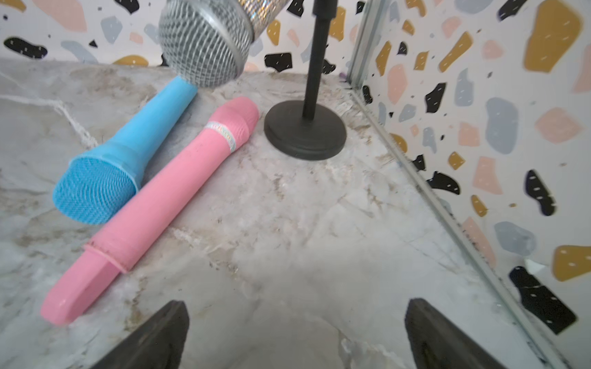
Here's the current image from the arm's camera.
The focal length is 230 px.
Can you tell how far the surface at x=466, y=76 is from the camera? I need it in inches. Approx. 11.5 inches
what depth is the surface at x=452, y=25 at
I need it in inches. Approx. 11.9 inches
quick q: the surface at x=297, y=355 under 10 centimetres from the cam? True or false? False
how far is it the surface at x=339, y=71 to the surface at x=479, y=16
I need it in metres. Approx. 0.260 metres
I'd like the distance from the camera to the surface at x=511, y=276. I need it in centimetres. Approx. 25.7 centimetres
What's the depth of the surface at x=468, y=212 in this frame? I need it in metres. Approx. 0.300 metres
